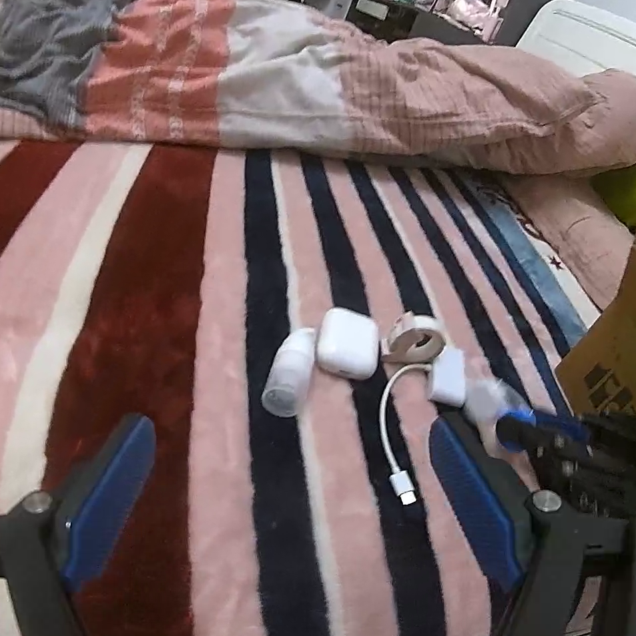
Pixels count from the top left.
- The pale tape roll width?
- approximately 44 millimetres
- Could you estimate how far the cardboard box is from the camera?
- approximately 266 millimetres
